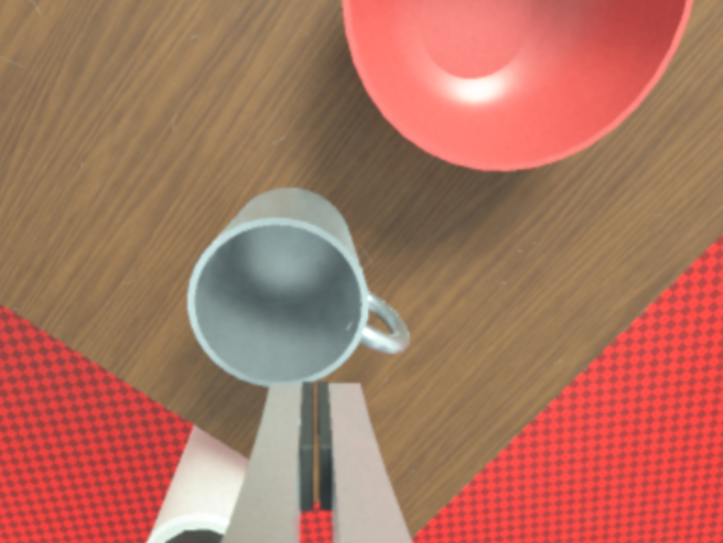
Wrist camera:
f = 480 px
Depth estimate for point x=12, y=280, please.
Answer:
Its depth is about 0.300 meters.
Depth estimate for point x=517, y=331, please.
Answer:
Its depth is about 0.345 meters.
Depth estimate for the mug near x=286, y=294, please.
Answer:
Its depth is about 0.316 meters.
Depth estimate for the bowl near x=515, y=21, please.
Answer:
Its depth is about 0.282 meters.
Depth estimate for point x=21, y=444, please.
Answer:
Its depth is about 1.310 meters.
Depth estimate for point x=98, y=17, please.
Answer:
Its depth is about 0.262 meters.
